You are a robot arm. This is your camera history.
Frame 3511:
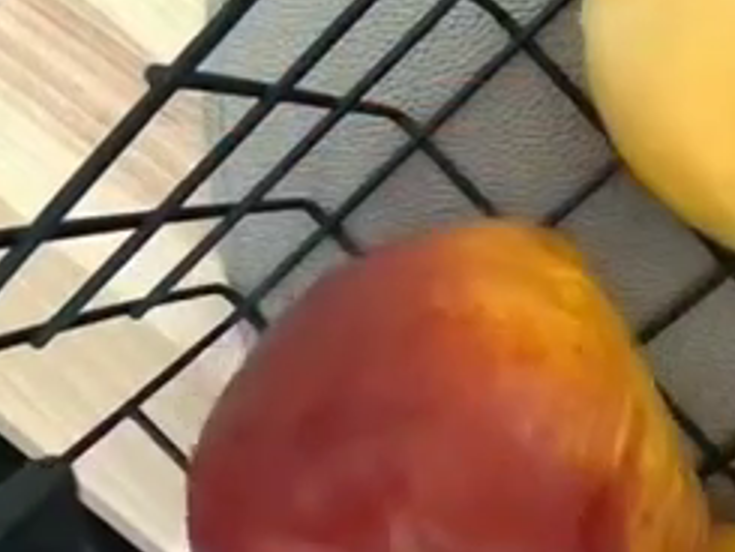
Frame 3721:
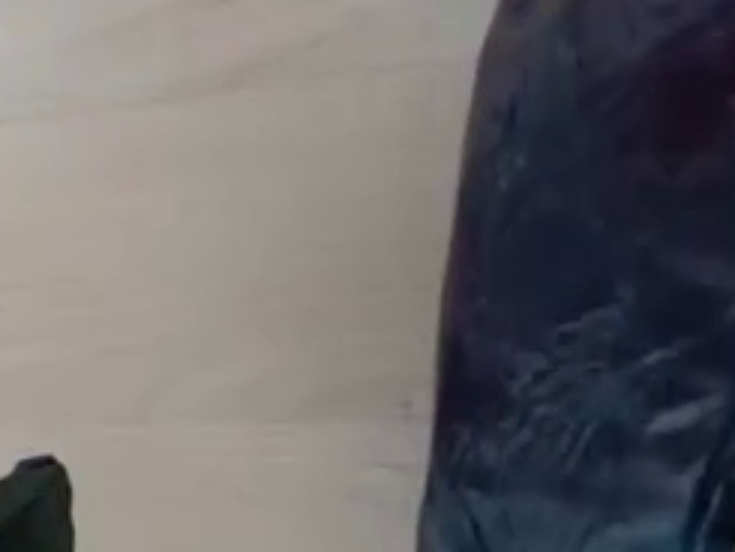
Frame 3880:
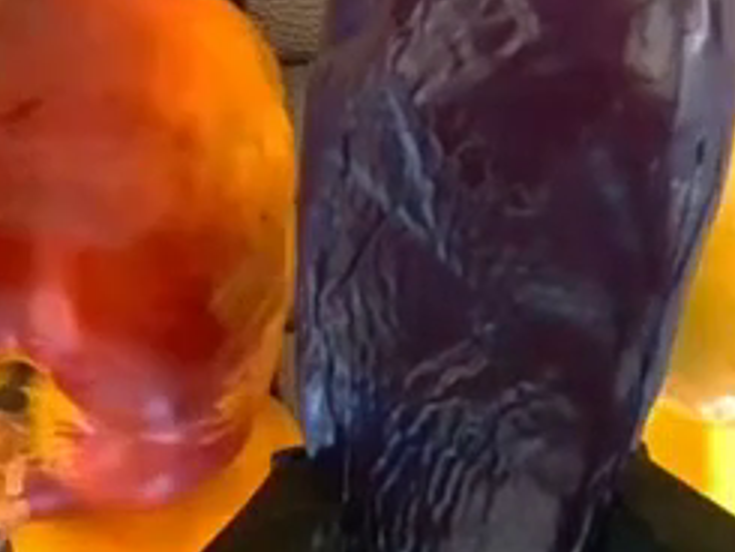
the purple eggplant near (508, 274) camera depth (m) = 0.08
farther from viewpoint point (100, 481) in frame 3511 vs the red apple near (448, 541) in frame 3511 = point (100, 481) in frame 3511
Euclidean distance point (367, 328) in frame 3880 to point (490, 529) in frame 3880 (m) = 0.02
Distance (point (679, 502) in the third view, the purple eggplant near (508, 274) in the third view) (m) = 0.03
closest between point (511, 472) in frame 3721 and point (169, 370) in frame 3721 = point (511, 472) in frame 3721
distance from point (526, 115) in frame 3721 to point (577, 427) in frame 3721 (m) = 0.03
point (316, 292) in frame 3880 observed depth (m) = 0.09
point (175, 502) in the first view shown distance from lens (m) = 0.22
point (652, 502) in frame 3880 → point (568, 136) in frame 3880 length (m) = 0.03
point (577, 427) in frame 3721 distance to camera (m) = 0.09
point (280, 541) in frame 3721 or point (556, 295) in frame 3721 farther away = point (280, 541) in frame 3721
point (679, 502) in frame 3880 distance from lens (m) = 0.09
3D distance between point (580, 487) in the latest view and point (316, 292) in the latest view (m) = 0.03
